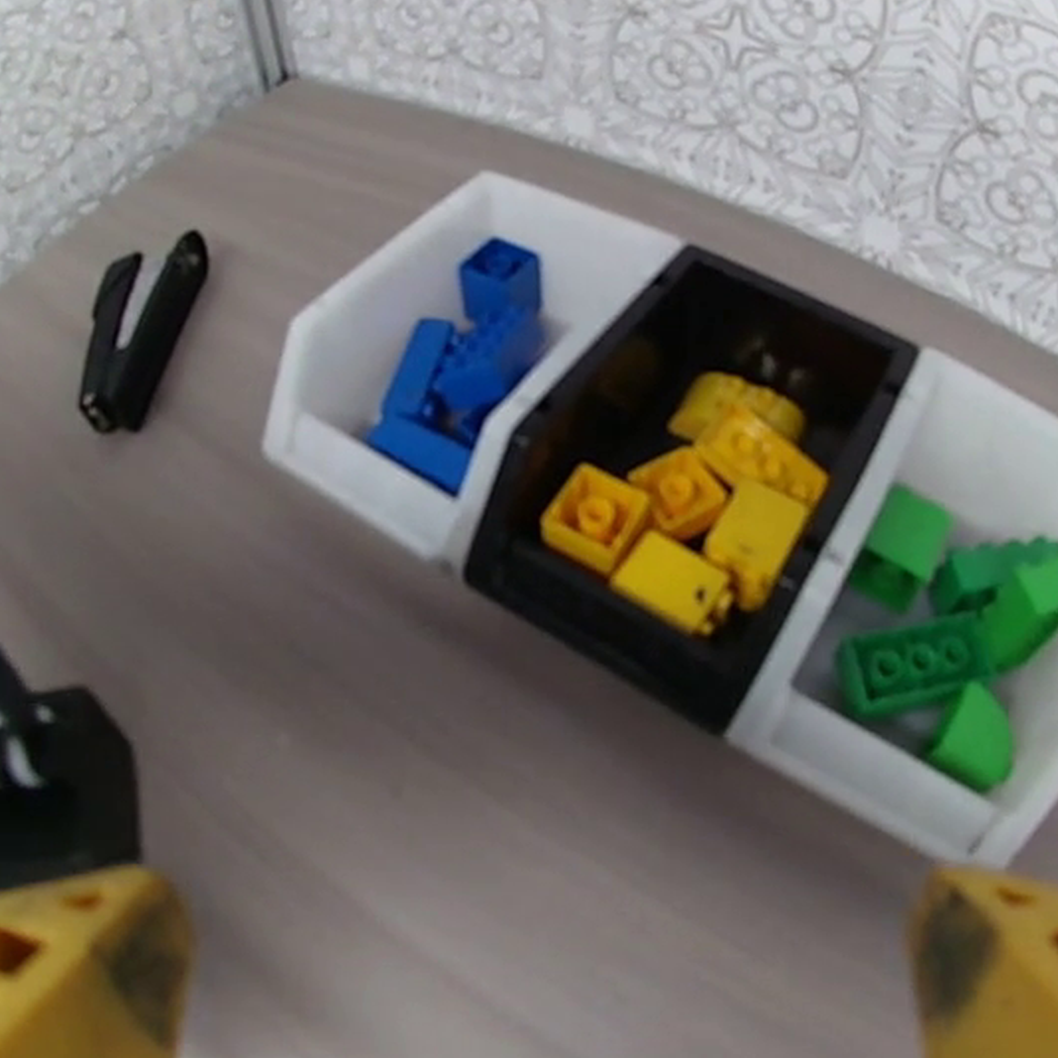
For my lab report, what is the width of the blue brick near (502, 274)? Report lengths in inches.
Maybe 1.7 inches.
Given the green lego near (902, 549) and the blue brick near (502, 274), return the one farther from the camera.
My answer is the blue brick.
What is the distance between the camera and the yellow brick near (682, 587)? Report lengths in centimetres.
32.1 centimetres.
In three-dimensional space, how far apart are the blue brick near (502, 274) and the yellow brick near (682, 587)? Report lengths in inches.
Somewhere around 7.9 inches.
